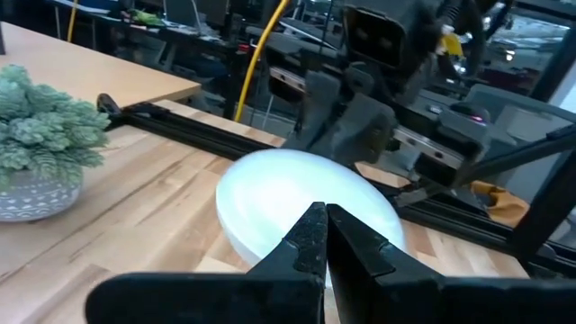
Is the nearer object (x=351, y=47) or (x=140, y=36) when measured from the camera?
(x=351, y=47)

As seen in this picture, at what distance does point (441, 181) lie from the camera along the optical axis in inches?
8.41

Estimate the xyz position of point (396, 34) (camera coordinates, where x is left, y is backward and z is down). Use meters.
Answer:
(-0.064, -0.175, -0.079)

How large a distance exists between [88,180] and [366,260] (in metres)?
0.415

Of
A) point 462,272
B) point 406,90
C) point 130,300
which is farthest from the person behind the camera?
point 462,272

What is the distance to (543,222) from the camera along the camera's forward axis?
449mm

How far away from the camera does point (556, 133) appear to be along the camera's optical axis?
0.412 meters

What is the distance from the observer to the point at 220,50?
195.0 centimetres

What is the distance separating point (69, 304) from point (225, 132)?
1.273 feet

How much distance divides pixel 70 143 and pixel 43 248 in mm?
102

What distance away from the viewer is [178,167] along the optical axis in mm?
453

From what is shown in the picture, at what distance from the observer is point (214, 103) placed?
2735mm

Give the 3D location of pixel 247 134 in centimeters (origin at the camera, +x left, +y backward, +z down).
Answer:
(9.3, -62.6, -6.5)

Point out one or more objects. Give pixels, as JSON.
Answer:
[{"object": "dome", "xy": [306, 202]}]

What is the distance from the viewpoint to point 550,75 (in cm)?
251.1

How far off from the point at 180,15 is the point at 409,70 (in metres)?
2.648

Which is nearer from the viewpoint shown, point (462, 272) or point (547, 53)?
point (462, 272)

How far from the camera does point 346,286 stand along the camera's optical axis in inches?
2.96
